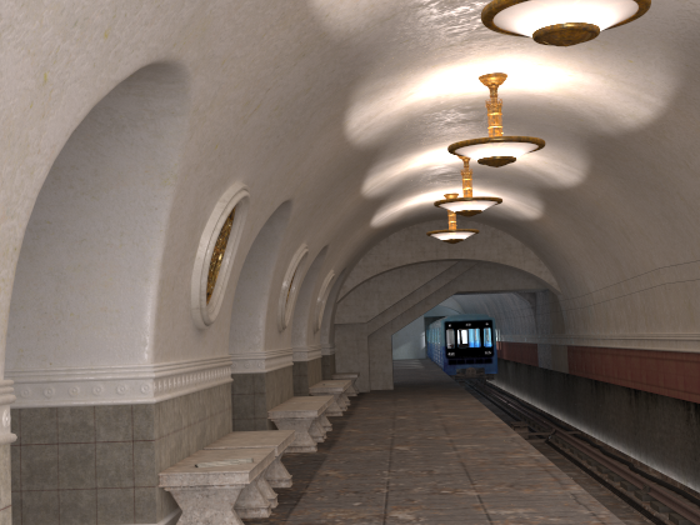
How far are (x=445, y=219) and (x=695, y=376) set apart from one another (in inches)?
451

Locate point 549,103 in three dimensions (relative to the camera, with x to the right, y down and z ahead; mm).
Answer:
(2277, -1820, 12652)

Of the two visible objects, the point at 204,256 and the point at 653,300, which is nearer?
the point at 204,256

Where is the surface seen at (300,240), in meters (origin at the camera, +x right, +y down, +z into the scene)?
(-0.64, -0.29, 14.45)

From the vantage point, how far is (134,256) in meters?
7.29

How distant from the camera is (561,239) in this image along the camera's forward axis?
70.7 feet

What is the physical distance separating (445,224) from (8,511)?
21.7 m

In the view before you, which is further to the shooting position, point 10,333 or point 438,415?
point 438,415

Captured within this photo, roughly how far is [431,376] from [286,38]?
28.7m

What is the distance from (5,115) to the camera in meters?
4.17

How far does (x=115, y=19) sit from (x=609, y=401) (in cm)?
1851

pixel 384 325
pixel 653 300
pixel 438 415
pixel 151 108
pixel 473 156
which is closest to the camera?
pixel 151 108

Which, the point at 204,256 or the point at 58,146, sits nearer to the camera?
the point at 58,146

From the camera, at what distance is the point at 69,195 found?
7111mm

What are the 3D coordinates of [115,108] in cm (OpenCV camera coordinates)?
(-139, -91, 655)

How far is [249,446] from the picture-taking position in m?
8.98

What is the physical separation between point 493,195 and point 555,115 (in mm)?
7764

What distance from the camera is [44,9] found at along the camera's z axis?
4107 mm

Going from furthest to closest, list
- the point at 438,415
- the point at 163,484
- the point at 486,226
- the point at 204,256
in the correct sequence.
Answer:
the point at 486,226 > the point at 438,415 > the point at 204,256 > the point at 163,484

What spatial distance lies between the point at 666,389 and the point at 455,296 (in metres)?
42.6

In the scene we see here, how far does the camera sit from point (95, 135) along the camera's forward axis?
6773 mm

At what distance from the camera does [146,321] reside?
7329mm

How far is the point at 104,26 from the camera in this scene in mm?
4731
